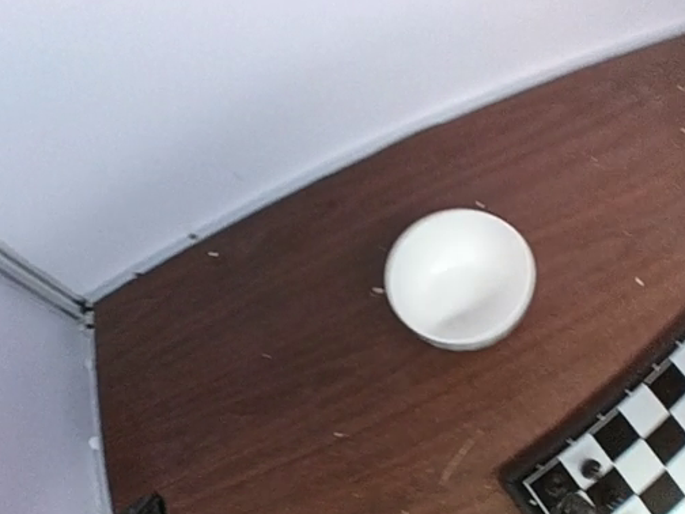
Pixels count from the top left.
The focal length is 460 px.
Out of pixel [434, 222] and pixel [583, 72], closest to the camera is pixel [434, 222].
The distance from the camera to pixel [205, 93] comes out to 449 mm.
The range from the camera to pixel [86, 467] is 449 mm.
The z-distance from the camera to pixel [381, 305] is 435 mm.
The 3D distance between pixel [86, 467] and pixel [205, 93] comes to 449 mm.
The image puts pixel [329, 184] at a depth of 538 mm.
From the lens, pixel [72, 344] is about 556 mm away.
